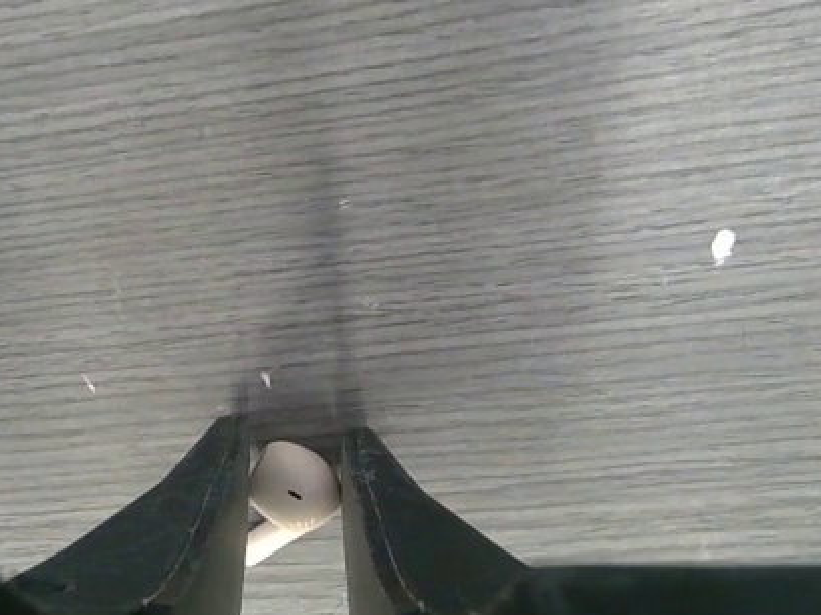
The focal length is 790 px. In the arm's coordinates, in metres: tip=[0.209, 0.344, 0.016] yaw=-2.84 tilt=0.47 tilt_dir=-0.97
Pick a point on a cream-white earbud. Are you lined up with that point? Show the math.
Cream-white earbud: pixel (297, 486)
Going straight down, the gripper lands at: (293, 449)
Gap right in the picture ≈ 0.001 m
Gap up in the picture ≈ -0.006 m
Picture right, in the arm's axes = (cos(yaw), sin(yaw)) = (cos(-2.84), sin(-2.84)) = (-0.955, -0.297)
Picture up, in the arm's axes = (-sin(yaw), cos(yaw)) = (0.297, -0.955)
Move = gap right · picture right + gap up · picture up = 0.001 · (-0.955, -0.297) + (-0.006) · (0.297, -0.955) = (-0.003, 0.005) m
Goal = tip + move = (0.209, 0.344) + (-0.003, 0.005) = (0.206, 0.349) m
Distance to move = √((-0.003)² + 0.005²) = 0.006 m
Lined up (within 0.02 m)? 0.006 < 0.02, so yes
